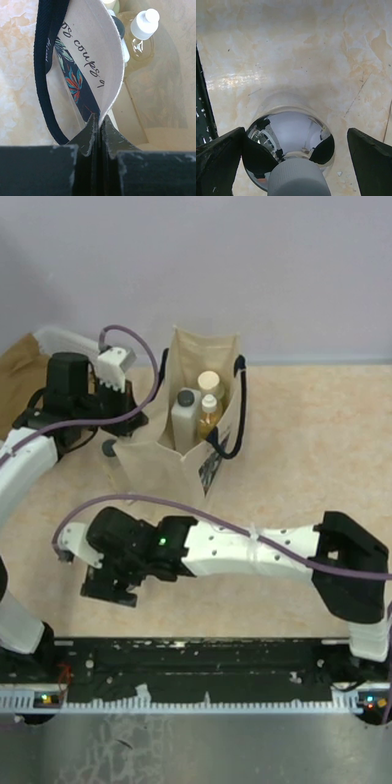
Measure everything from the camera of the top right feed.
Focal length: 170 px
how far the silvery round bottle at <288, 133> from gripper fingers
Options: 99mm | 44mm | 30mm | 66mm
30mm
